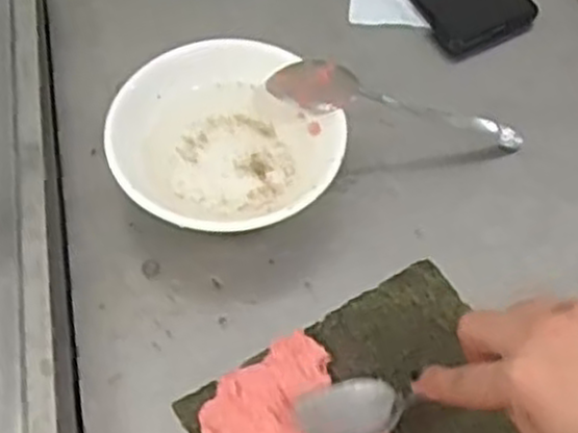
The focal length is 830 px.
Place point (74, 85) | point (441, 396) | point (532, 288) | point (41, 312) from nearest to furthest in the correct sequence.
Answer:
point (441, 396) < point (41, 312) < point (532, 288) < point (74, 85)

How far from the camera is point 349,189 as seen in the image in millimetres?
532

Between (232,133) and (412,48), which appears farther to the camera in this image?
(412,48)

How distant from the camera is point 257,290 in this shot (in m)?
0.502

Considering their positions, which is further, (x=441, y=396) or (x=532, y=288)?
(x=532, y=288)

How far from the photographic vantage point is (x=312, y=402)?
1.412 feet

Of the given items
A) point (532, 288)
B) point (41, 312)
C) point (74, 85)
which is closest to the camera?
point (41, 312)

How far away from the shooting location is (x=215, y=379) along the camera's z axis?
467 millimetres

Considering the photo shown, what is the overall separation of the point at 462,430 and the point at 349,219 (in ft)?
0.480

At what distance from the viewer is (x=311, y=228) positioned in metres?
0.519

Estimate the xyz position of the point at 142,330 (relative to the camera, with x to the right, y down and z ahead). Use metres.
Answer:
(-0.087, 0.068, 0.486)

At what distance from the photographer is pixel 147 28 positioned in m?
0.624

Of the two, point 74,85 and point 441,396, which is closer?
point 441,396

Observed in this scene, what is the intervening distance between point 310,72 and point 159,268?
15.6 cm

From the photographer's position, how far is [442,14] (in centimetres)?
61.3

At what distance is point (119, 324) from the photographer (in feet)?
1.602

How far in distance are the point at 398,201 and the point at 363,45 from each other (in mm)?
138

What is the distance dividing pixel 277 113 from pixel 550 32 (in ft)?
0.716

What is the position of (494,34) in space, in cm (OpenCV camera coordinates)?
(15.0, -13.3, 61.2)

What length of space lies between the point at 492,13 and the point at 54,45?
325 mm

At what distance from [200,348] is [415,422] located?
0.128 meters

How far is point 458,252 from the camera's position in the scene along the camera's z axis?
1.703 ft

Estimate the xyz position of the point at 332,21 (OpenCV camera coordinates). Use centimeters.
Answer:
(3.3, -14.6, 62.0)
